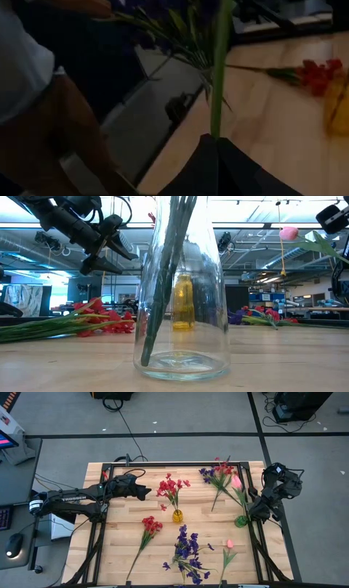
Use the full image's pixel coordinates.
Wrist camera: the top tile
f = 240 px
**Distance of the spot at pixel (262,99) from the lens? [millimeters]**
555 mm.

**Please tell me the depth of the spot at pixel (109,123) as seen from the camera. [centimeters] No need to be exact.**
263 cm.

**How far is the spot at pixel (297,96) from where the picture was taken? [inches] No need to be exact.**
20 in.

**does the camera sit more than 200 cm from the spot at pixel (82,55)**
Yes.

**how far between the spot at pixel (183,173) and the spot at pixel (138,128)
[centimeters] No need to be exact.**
230 cm.

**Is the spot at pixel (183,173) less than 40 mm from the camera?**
No.

